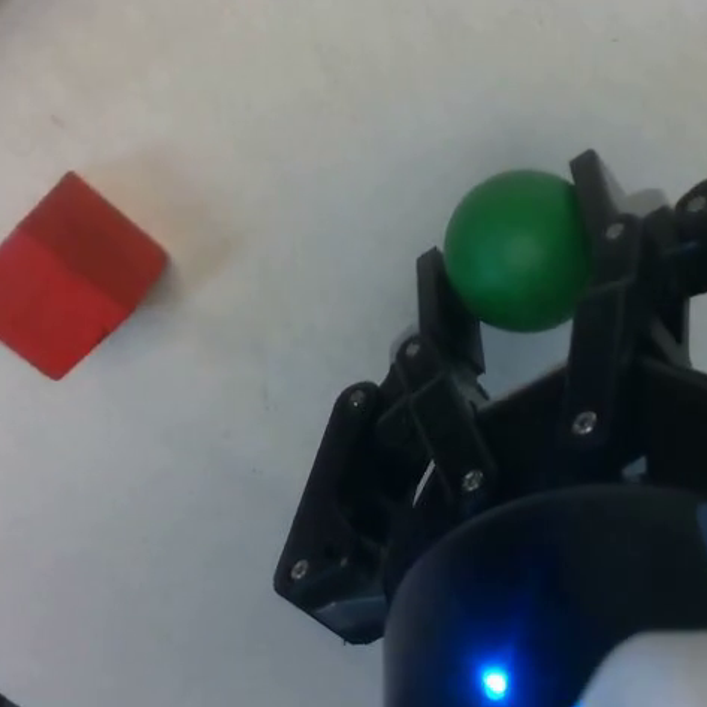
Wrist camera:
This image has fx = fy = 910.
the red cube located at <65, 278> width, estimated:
6.7 centimetres
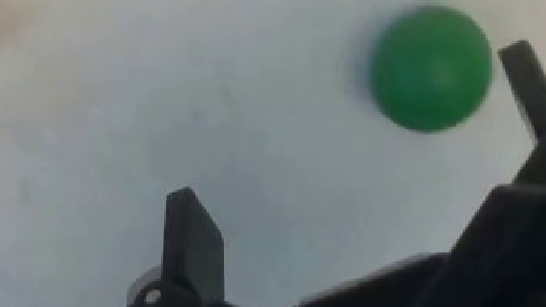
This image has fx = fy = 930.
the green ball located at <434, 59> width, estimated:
4.1 centimetres
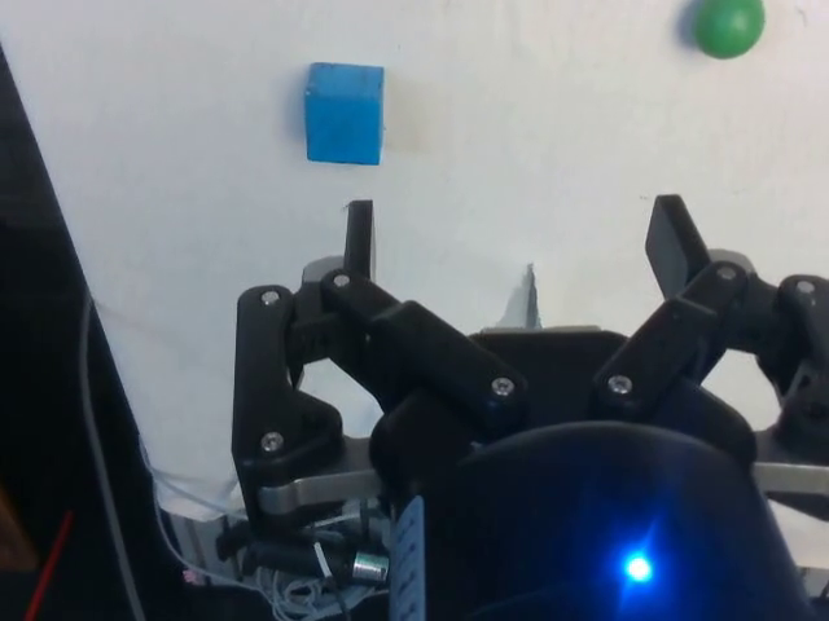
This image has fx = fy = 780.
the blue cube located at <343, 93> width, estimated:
5.0 centimetres
